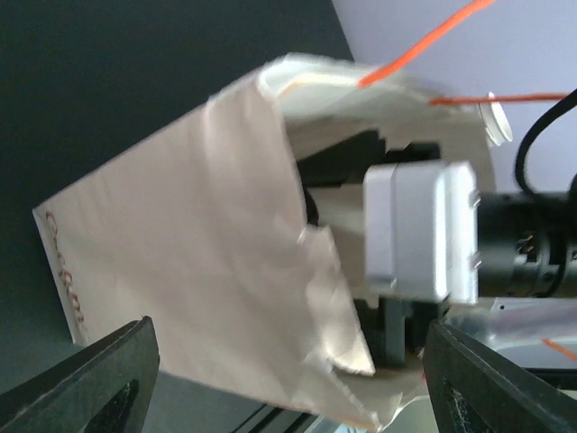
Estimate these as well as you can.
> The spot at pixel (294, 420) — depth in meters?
0.411 m
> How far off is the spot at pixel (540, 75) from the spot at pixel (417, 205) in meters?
0.710 m
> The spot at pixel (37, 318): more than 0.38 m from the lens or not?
No
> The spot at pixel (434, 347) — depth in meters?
0.089 m
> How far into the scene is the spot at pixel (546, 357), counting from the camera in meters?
0.699 m
